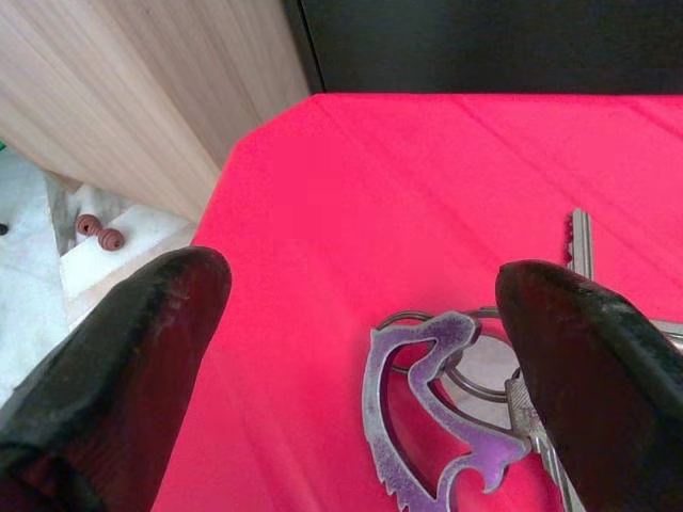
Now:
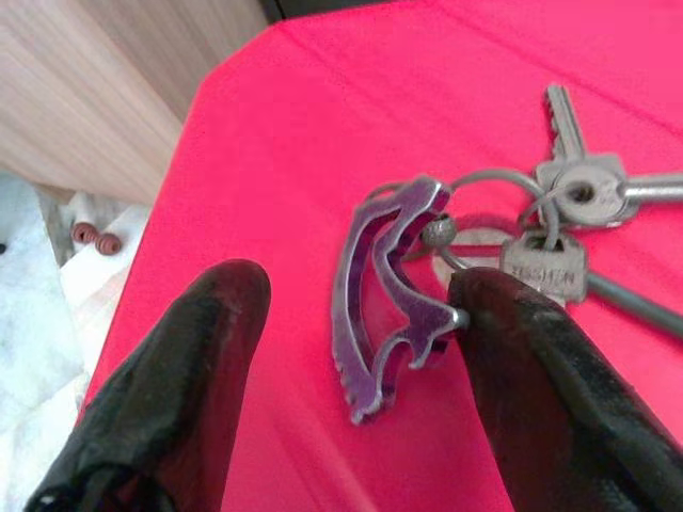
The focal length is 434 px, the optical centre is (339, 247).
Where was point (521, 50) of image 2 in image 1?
[536, 164]
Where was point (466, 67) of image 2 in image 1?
[486, 172]
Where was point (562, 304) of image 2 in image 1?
hidden
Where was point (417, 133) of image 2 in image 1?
[435, 230]
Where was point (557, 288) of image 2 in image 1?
hidden
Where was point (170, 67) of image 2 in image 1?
[199, 94]
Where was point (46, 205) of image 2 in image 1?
[53, 192]
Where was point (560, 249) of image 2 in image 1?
hidden
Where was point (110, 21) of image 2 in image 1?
[150, 50]
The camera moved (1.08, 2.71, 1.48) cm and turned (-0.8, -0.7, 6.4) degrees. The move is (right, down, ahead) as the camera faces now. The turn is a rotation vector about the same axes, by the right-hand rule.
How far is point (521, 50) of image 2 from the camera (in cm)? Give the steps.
In image 1: (536, 164)
Lens distortion: small
Without the rotation = (536, 164) rotated by (0.8, 0.7, -6.4) degrees = (532, 135)
Parallax in y = 135 - 50 = 85 px
Pixels from centre = 135 - 247 = -112 px
Depth = (focal length * move down - pixels from centre * move ahead) / parallax = (434 * 2.71 - (-112) * 1.48) / 85 = (1176.14 - (-165.76)) / 85 = 1341.9 / 85 = 15.8 cm
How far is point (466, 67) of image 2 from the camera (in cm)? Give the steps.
In image 1: (486, 172)
Lens distortion: small
Without the rotation = (486, 172) rotated by (0.8, 0.7, -6.4) degrees = (483, 149)
Parallax in y = 149 - 67 = 82 px
Pixels from centre = 149 - 247 = -98 px
Depth = (focal length * move down - pixels from centre * move ahead) / parallax = (434 * 2.71 - (-98) * 1.48) / 82 = (1176.14 - (-145.04)) / 82 = 1321.18 / 82 = 16.1 cm
